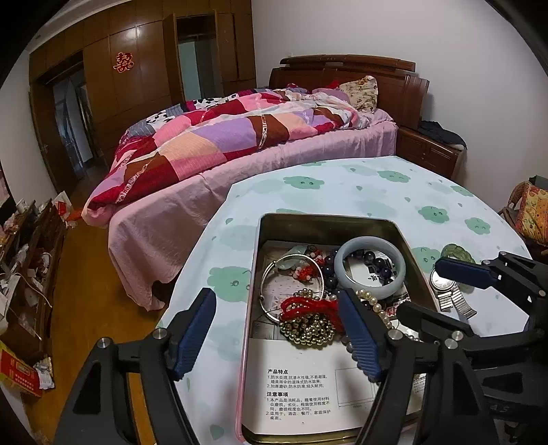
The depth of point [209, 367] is 141 mm.
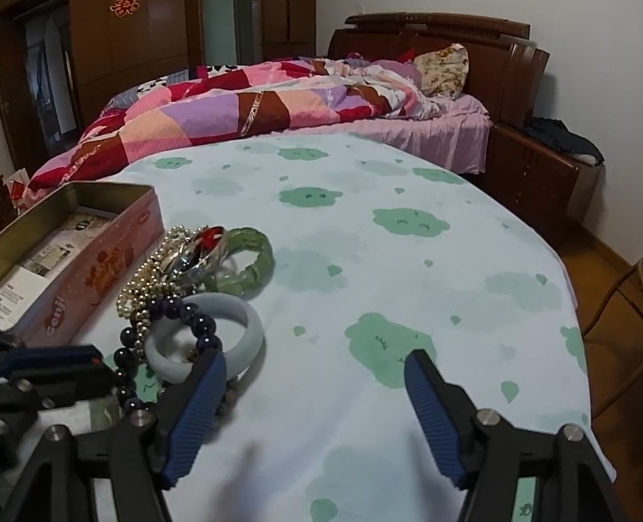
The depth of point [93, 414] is 132 mm.
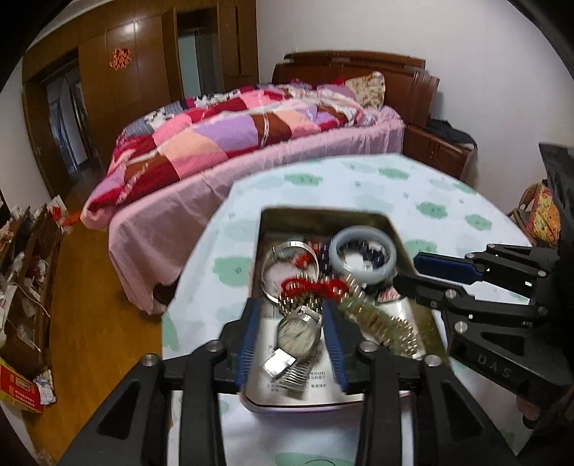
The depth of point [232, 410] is 132 mm.
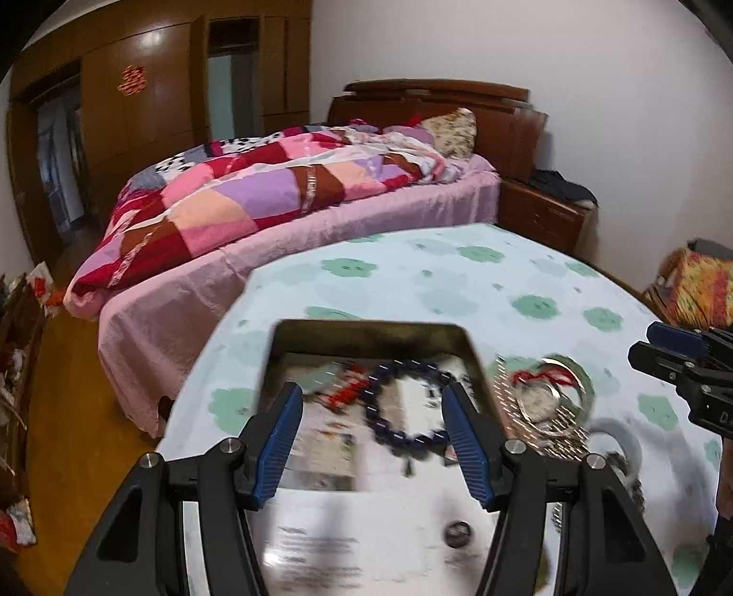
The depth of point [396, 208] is 1042 mm.
